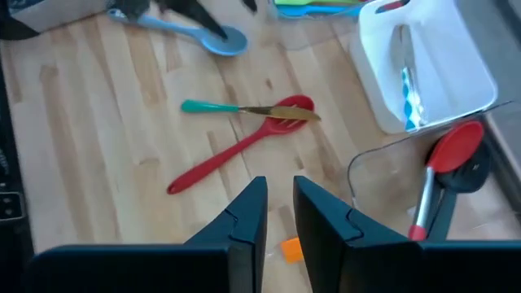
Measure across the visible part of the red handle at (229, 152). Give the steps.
True size ≈ 17.9 cm
Endpoints: (167, 192), (263, 131)
Size in the image = sqrt((263 - 167)^2 + (192 - 131)^2) = 114 px
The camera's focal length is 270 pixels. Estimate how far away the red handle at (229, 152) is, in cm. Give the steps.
Distance from the camera = focal length * true size / size in the image = 270 * 17.9 / 114 = 42.4 cm
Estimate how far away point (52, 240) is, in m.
0.419
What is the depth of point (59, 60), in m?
0.481
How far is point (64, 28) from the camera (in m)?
0.494
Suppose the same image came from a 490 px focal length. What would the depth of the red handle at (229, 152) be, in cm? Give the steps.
Distance from the camera = focal length * true size / size in the image = 490 * 17.9 / 114 = 76.9 cm
